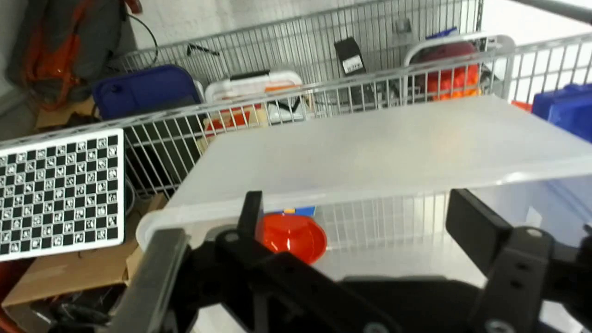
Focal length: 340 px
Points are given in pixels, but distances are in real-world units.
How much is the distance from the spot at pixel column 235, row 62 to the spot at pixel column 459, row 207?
108.1 cm

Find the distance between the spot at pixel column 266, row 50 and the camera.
108.8 cm

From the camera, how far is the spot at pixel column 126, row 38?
116.0 cm

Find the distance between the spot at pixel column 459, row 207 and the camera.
15.2 cm

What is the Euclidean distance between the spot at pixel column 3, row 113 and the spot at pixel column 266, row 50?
77.2 cm

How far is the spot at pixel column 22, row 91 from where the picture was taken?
102.8 cm

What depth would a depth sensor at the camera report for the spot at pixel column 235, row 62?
112.7 cm

